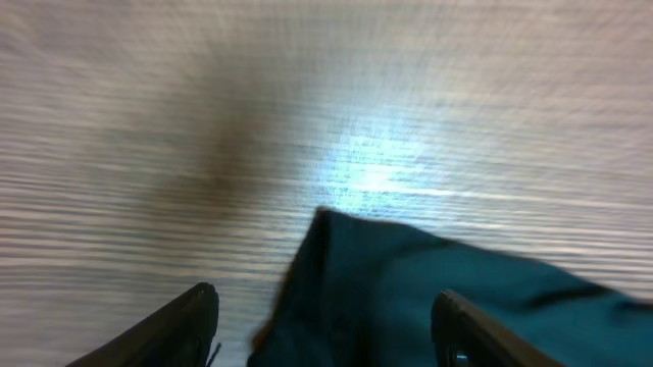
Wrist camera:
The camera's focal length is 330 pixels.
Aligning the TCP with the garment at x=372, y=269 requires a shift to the right.
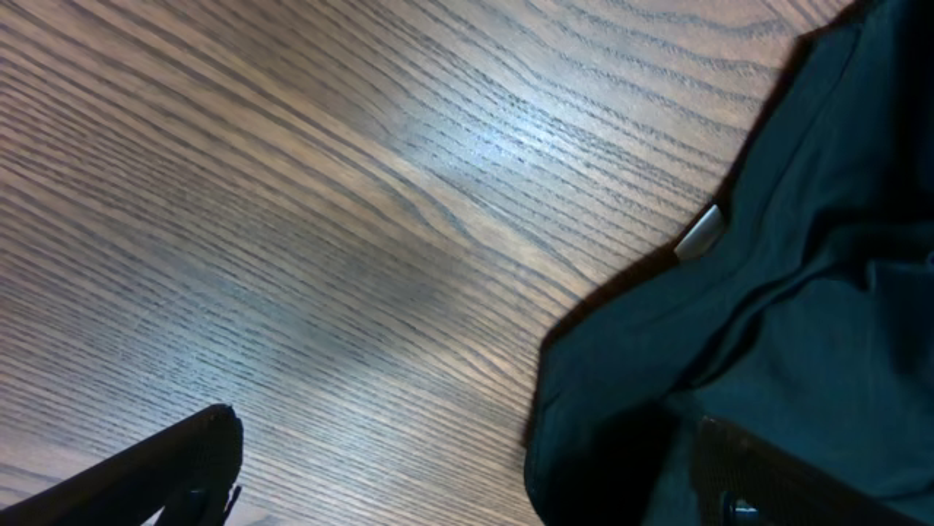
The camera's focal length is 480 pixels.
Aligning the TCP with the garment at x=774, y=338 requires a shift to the right.
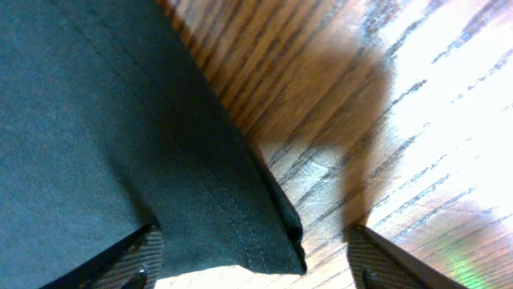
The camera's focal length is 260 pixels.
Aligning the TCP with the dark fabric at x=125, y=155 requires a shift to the left.
